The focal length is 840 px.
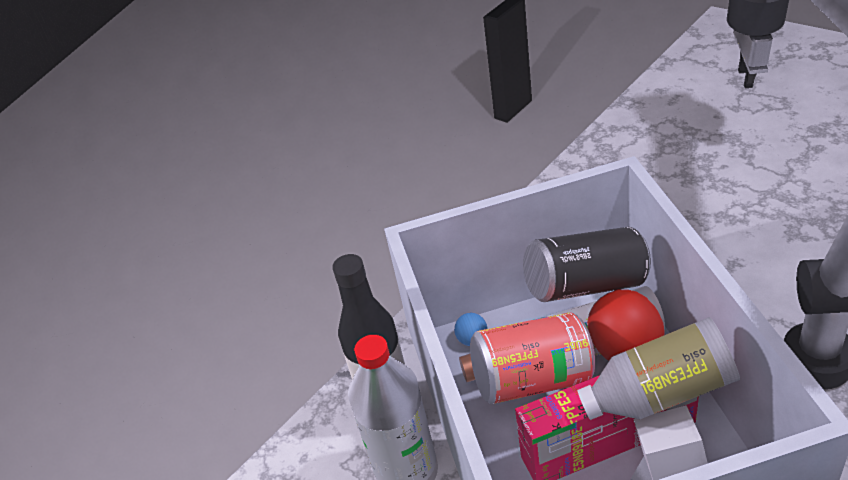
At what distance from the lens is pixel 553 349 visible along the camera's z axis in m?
0.82

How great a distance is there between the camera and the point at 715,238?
3.567 ft

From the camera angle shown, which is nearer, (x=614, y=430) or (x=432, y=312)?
(x=614, y=430)

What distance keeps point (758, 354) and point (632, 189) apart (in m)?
0.26

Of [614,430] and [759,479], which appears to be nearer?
[759,479]

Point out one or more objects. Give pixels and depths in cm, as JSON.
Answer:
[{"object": "bottle", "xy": [662, 373], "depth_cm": 75.8}, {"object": "block", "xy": [670, 442], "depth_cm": 76.9}]

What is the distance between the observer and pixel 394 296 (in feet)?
6.67

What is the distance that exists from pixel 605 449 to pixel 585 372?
9.1cm

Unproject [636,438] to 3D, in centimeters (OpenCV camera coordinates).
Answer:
(21.9, 20.5, 86.6)

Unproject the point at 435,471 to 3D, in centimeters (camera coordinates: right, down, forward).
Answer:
(1.2, 24.4, 88.6)

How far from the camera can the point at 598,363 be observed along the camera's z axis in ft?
3.16

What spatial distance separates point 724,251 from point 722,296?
0.28 meters

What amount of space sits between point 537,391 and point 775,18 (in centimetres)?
58.1

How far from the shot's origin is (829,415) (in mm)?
683

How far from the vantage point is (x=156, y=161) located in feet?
8.60

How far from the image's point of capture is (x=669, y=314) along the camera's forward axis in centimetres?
96.5

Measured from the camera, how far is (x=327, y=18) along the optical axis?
10.388 feet

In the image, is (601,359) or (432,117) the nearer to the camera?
(601,359)
